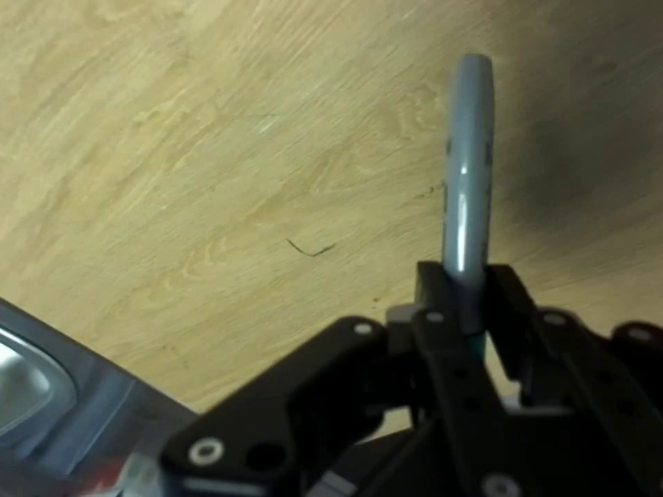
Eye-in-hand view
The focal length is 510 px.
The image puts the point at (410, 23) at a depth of 11.3 inches.
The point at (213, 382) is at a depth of 22.2 inches.
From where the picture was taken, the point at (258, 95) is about 12.9 inches away.
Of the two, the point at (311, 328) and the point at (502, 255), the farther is the point at (311, 328).
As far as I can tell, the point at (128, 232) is 16.8 inches from the camera.
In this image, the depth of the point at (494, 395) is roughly 3.5 inches.
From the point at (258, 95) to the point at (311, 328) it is 9.3 inches.
